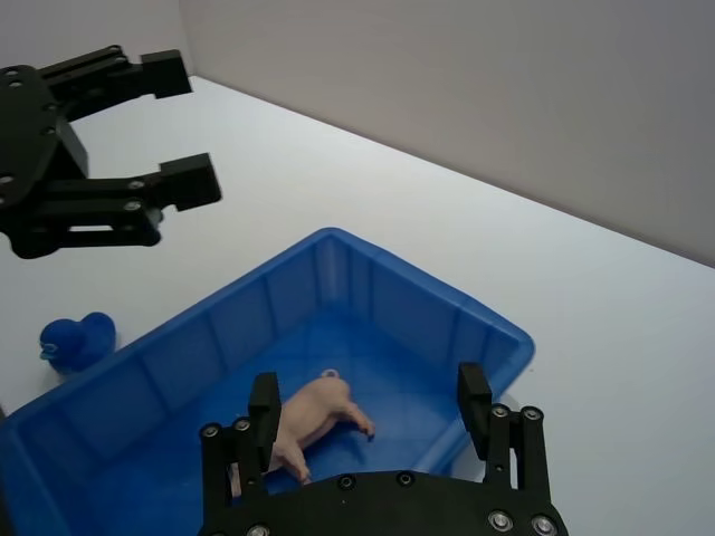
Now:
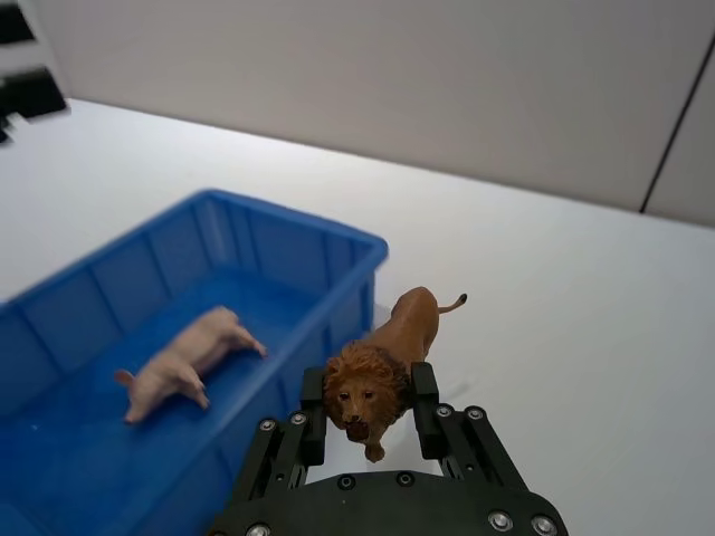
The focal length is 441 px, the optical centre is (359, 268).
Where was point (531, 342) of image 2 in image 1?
[686, 478]
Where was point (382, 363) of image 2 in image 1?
out of view
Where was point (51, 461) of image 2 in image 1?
[152, 516]
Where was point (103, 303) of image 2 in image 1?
[214, 346]
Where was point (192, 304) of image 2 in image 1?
[298, 348]
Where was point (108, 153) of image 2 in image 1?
[225, 144]
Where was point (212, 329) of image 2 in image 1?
[323, 403]
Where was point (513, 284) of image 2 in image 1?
[664, 388]
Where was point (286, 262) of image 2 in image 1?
[404, 323]
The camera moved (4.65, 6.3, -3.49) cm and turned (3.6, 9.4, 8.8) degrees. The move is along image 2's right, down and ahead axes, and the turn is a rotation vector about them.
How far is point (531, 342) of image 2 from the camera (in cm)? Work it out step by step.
Match in image 1: (686, 478)
Lens distortion: small
Without the rotation = (686, 478) rotated by (-3.6, -9.4, -8.8) degrees = (619, 445)
Disparity in y = 445 − 342 = 103 px
Pixels from centre = 445 − 268 = 177 px
Depth = (focal length × move down − pixels from centre × move ahead) ÷ disparity = (441 × 6.3 − 177 × (-3.49)) ÷ 103 = (2778.3 − (-617.73)) ÷ 103 = 3396.03 ÷ 103 = 33.0 cm
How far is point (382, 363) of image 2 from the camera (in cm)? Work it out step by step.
Match in image 1: out of view, so can't triangulate
Depth by eye ≈ 16.3 cm
